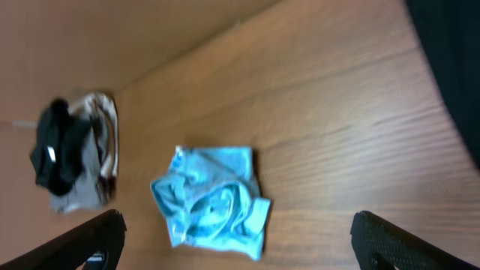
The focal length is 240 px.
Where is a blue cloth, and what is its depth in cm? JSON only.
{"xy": [214, 208], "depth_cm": 43.5}
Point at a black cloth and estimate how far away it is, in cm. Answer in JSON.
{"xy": [62, 130], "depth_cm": 59.2}
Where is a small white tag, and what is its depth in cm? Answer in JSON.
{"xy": [49, 147], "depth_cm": 57.4}
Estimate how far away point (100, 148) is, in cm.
65.4
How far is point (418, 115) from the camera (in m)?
0.319
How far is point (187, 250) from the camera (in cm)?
52.4
